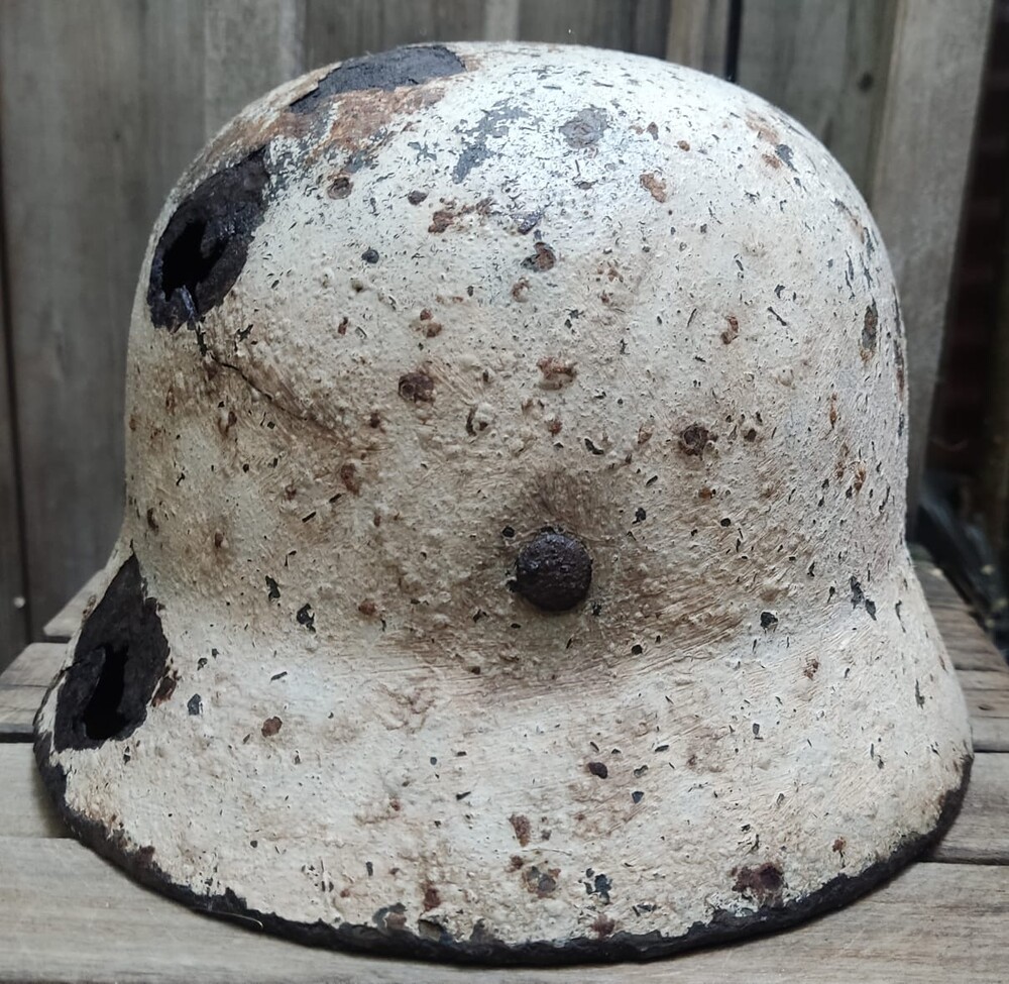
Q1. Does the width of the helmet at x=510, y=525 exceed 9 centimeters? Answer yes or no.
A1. yes

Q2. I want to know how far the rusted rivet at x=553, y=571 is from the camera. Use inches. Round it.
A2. 14 inches

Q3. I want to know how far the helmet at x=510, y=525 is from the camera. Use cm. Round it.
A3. 35 centimeters

